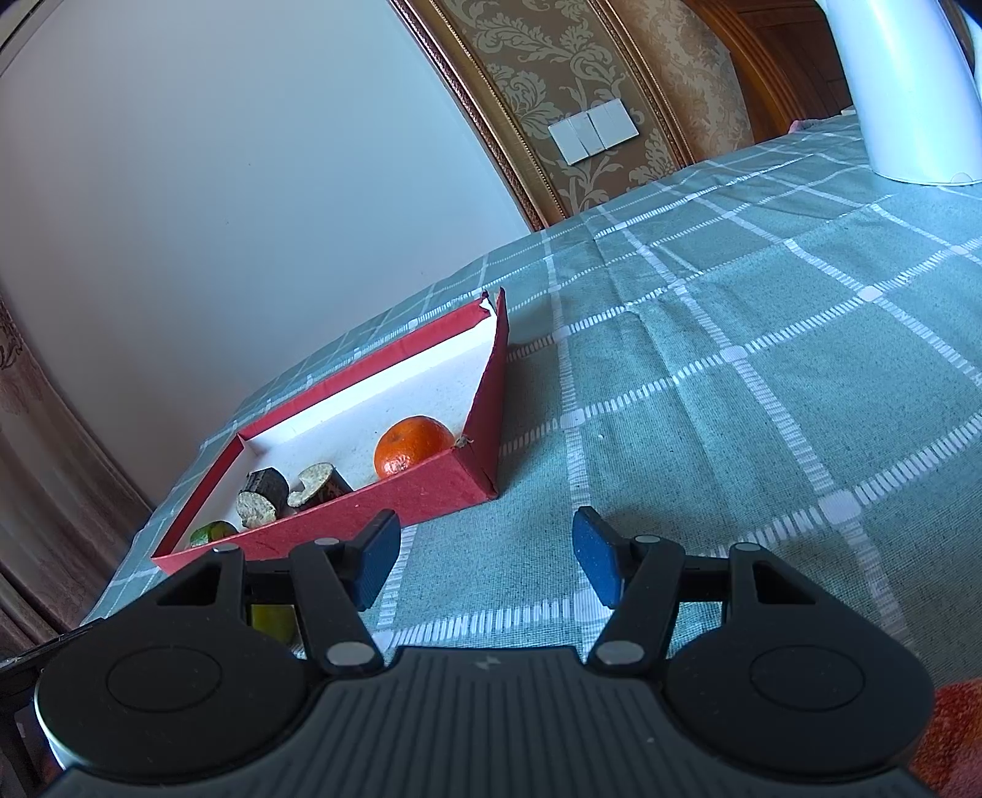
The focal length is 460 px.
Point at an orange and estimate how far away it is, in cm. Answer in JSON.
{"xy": [414, 439], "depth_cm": 23.2}
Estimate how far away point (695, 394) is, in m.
0.20
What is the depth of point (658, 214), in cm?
44.3
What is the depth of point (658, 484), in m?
0.17
